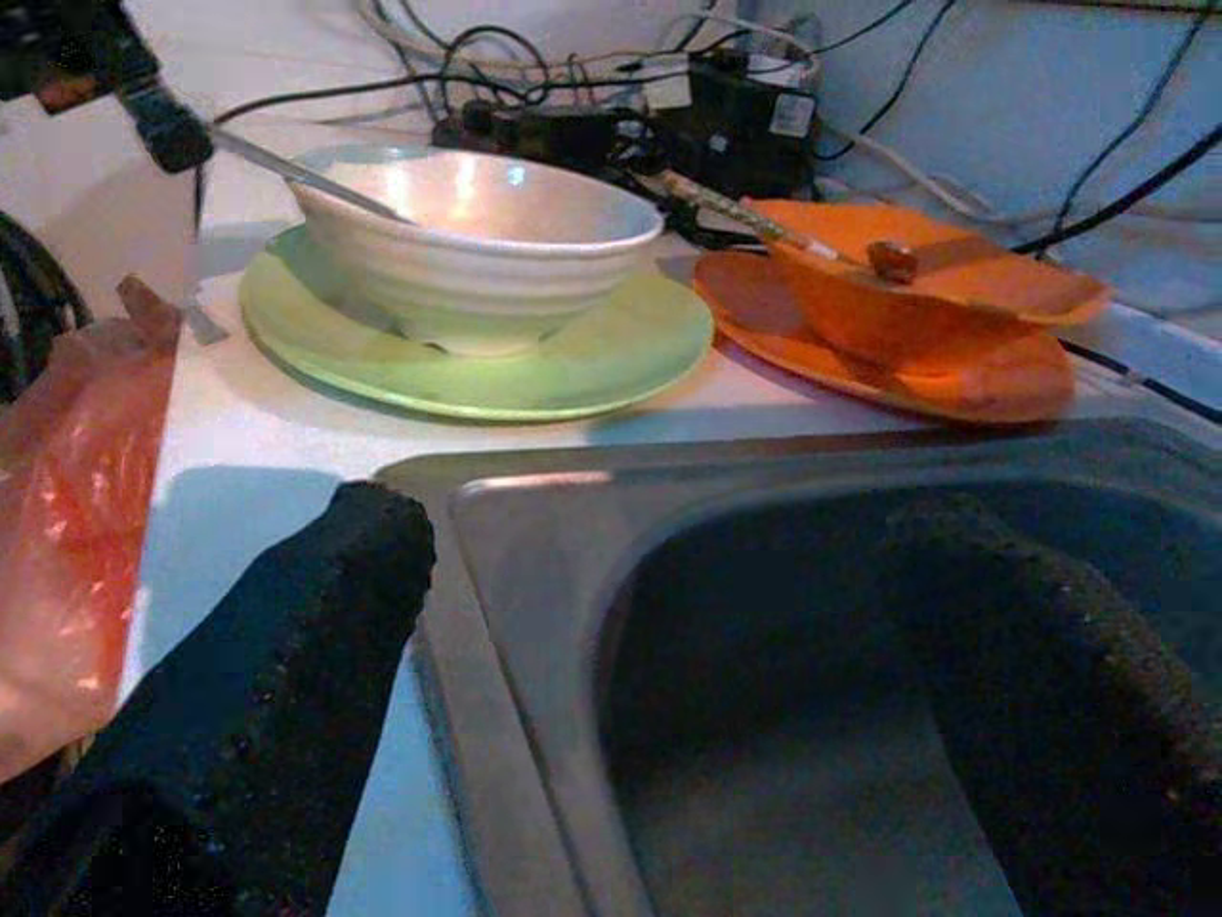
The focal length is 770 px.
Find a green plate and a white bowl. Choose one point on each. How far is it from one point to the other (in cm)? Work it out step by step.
Green plate: pixel (631, 348), depth ≈ 35.9 cm
White bowl: pixel (575, 228), depth ≈ 38.9 cm
Offset across the image ≈ 7.1 cm
Depth offset = 38.9 - 35.9 = 3.0 cm
Straight-line distance = √(offset across the image² + depth offset²) = √(7.1² + 3.0²) = 7.7 cm
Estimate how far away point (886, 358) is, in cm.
40.3
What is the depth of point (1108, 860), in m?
0.067
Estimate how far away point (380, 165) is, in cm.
37.6
